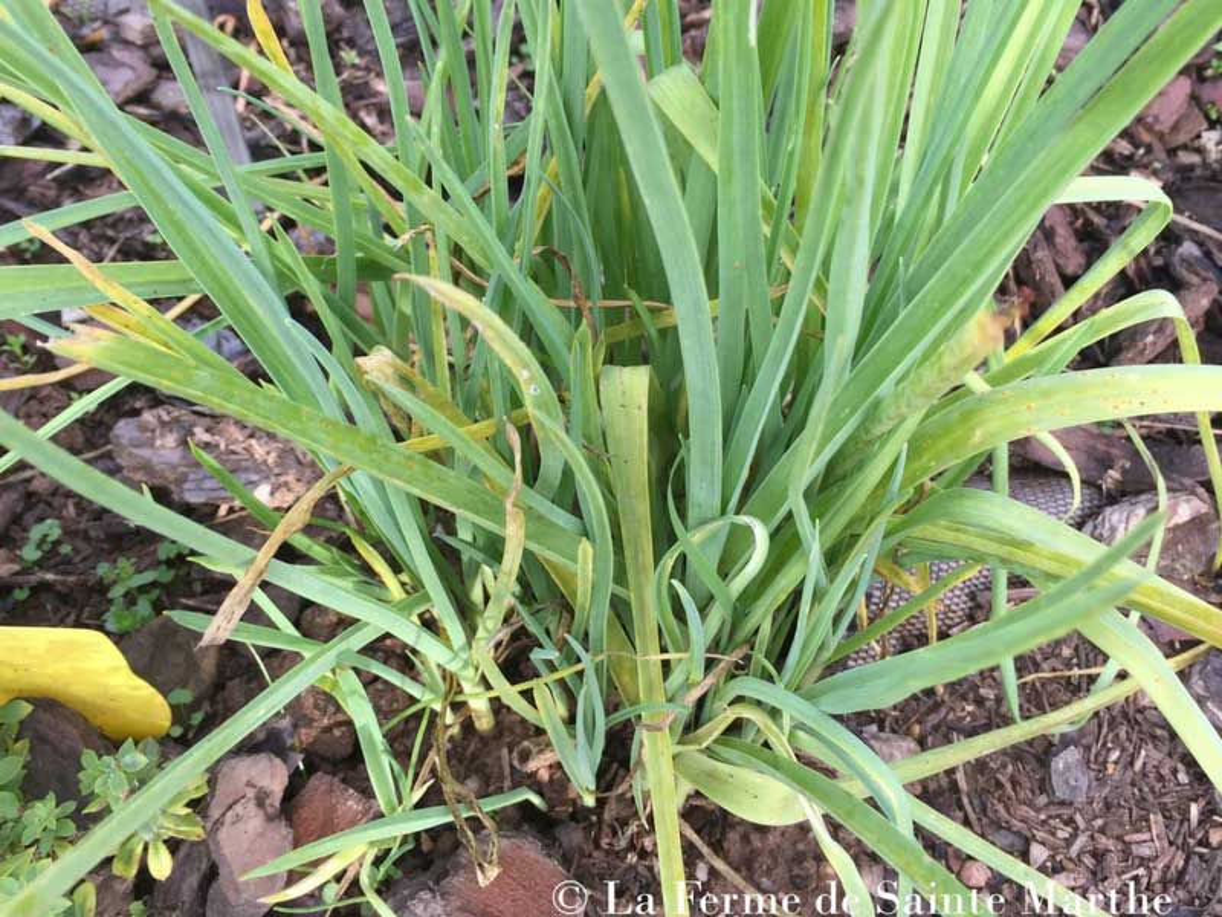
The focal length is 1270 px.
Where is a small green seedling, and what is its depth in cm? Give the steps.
Location: (121, 787)
Endpoints: (87, 749), (173, 865)
Size in pixels = √((173 − 87)² + (865 − 749)²) = 144 px
Real size ≈ 4.4 cm
Depth = focal length × real size ÷ size in pixels = 1270 × 4.4 ÷ 144 = 38.8 cm
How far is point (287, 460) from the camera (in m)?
0.492
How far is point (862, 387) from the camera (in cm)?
31.4
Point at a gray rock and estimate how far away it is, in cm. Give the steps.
Location: (220, 439)
Endpoints: (110, 437), (316, 477)
Size in pixels = √((316 − 110)² + (477 − 437)²) = 210 px
Real size ≈ 8.1 cm
Depth = focal length × real size ÷ size in pixels = 1270 × 8.1 ÷ 210 = 49.0 cm
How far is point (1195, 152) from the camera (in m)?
0.639
